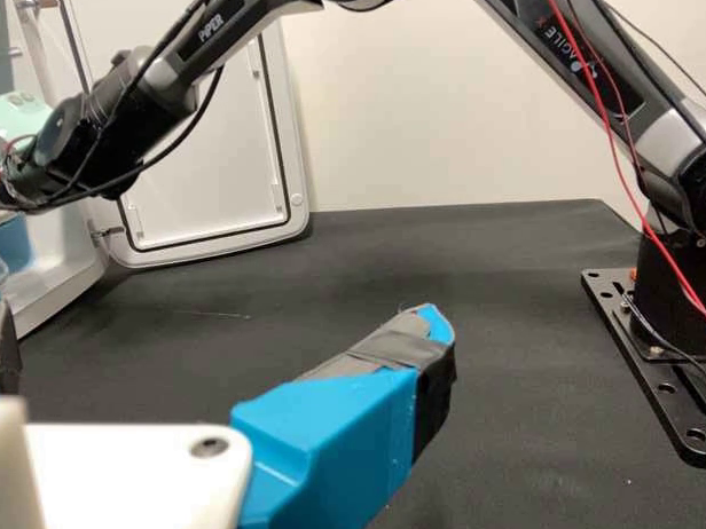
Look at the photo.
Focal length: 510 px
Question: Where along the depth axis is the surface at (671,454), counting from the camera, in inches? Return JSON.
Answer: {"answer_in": 12.1}

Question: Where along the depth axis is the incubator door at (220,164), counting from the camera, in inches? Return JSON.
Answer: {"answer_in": 27.1}

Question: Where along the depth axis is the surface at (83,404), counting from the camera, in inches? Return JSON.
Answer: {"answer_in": 16.2}

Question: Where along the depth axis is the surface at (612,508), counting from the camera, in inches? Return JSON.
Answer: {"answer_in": 10.8}

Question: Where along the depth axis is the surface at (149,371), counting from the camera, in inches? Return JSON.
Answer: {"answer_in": 17.7}

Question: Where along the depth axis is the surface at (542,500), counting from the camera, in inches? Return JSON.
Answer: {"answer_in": 11.1}

